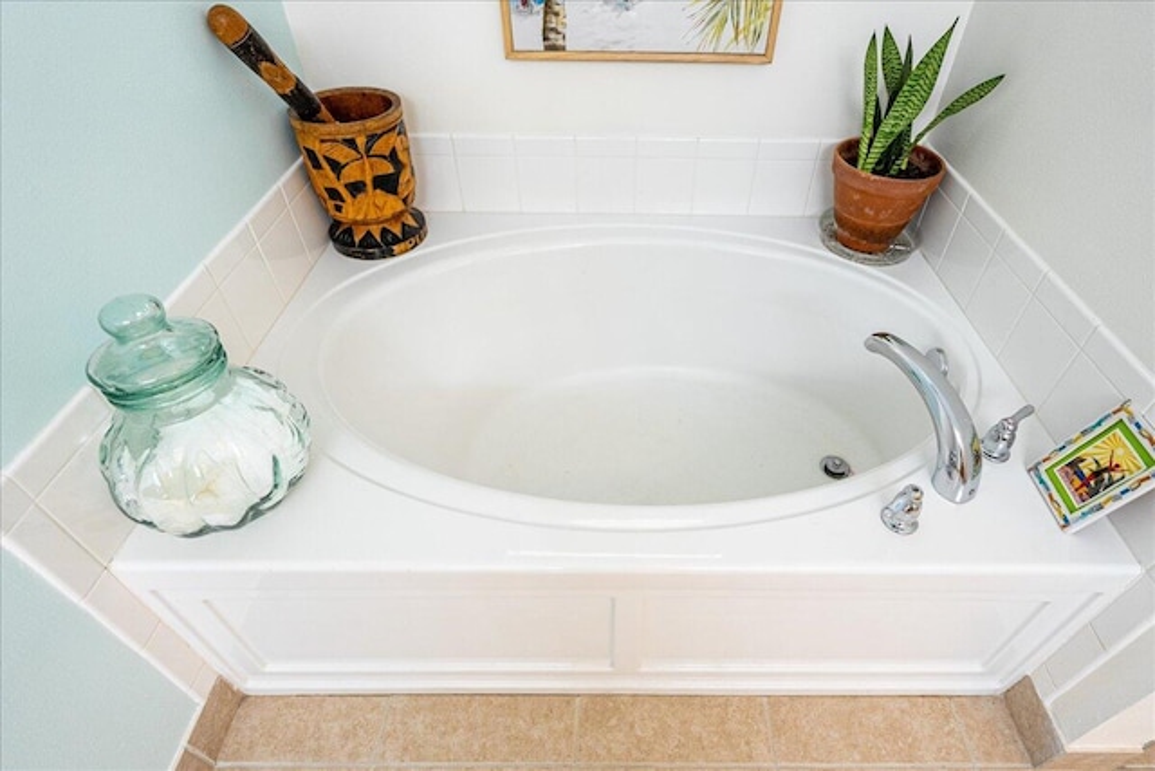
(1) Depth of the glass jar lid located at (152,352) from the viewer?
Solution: The depth is 87.4 cm.
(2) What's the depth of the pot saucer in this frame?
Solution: It's 139.7 cm away.
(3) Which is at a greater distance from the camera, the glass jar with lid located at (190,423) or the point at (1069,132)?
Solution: The point at (1069,132) is further away.
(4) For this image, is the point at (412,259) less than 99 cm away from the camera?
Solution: No.
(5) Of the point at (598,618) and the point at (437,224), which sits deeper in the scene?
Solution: The point at (437,224) is further.
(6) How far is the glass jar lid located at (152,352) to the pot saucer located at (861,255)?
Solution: My estimate is 114.7 cm.
